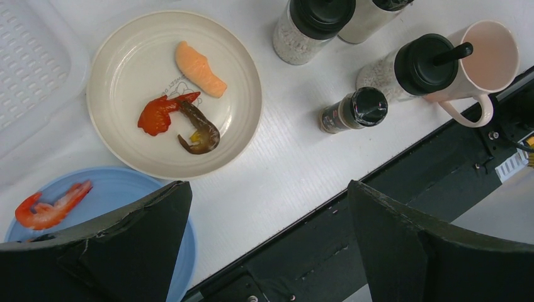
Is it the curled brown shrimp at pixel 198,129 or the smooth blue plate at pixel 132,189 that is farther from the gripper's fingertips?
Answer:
smooth blue plate
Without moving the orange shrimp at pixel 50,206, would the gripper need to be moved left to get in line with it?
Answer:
yes
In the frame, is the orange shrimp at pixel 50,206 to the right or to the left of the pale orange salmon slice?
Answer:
left
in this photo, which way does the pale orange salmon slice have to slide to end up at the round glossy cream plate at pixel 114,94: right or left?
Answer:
left
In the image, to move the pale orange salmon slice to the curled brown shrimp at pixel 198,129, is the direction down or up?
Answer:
down
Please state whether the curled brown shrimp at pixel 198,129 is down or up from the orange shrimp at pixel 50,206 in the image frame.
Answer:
up
